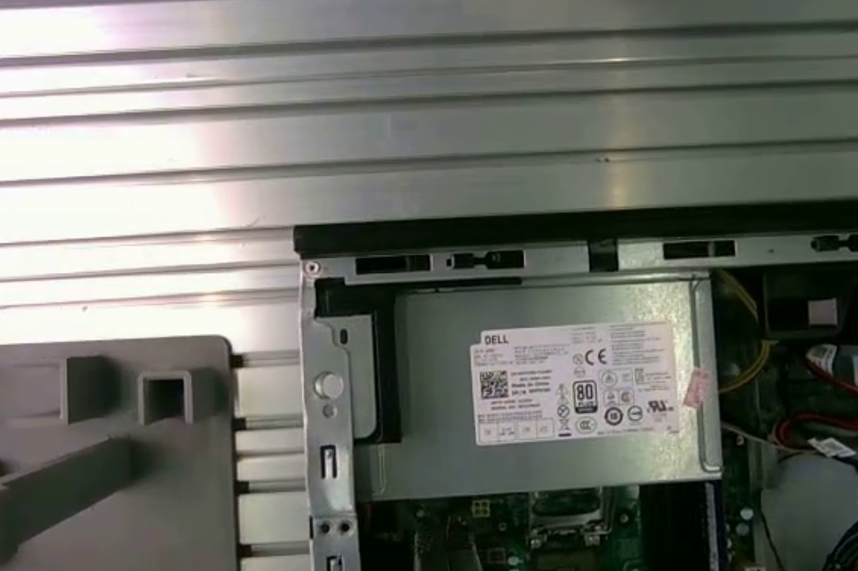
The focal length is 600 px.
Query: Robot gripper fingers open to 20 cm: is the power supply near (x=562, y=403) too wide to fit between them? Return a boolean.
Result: false
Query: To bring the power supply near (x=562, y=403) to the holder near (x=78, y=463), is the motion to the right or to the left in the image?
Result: left
